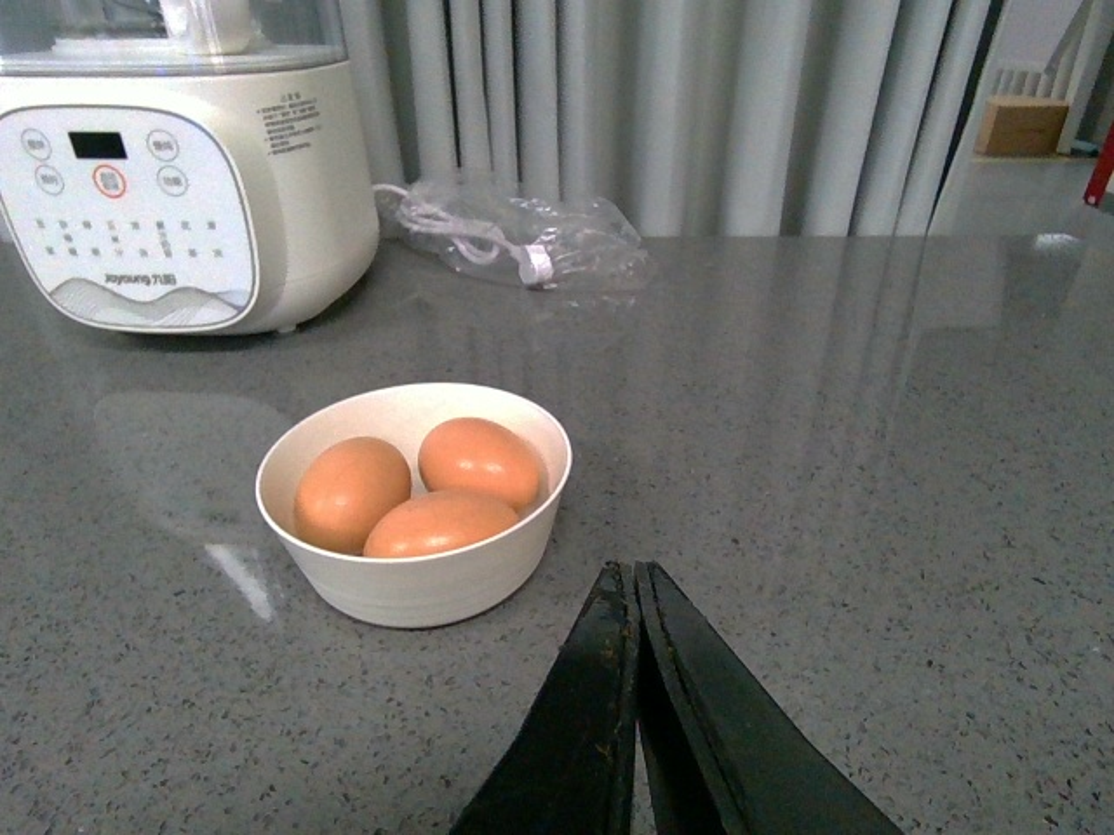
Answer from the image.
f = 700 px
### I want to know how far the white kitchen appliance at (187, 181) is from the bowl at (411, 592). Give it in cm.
It comes to 29.6 cm.

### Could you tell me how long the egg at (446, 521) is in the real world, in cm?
It comes to about 4.9 cm.

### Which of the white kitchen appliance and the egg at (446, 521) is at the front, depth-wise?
The egg is closer to the camera.

